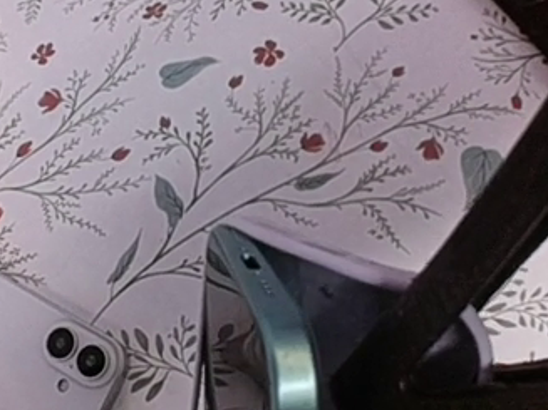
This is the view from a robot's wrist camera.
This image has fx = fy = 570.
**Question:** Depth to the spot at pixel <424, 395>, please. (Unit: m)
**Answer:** Somewhere near 0.094 meters.

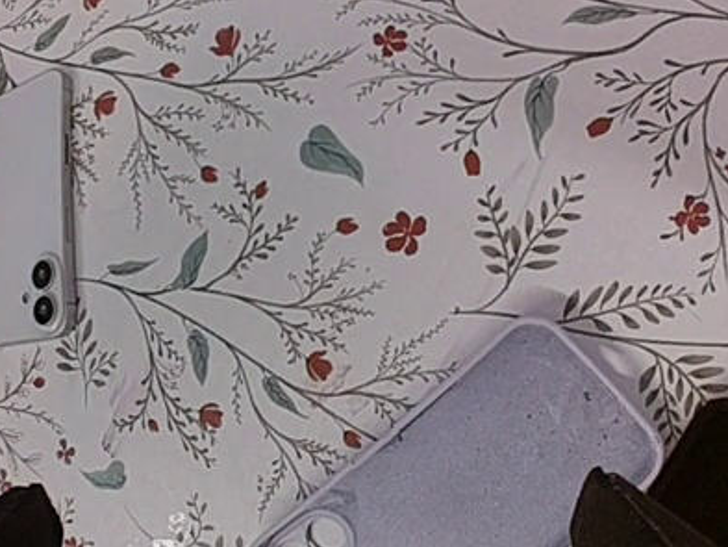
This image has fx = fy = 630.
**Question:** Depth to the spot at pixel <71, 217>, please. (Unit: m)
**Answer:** Somewhere near 0.290 meters.

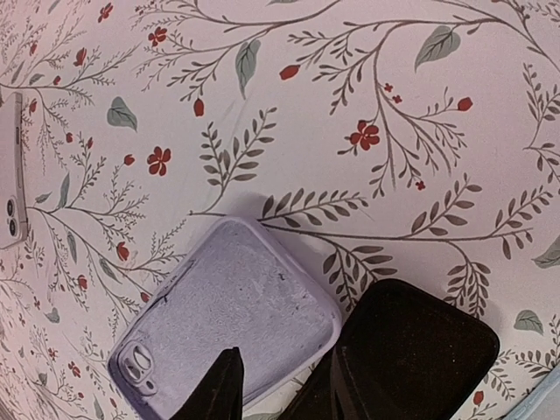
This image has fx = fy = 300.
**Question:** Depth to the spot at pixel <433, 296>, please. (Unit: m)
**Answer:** Somewhere near 0.115 meters.

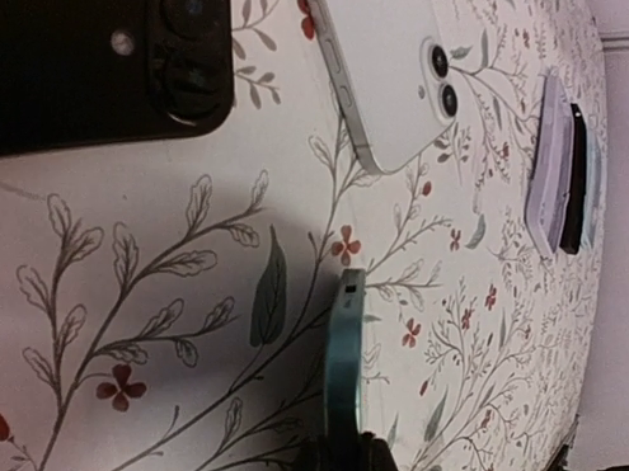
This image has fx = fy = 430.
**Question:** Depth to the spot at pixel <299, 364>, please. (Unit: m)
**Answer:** Somewhere near 0.138 meters.

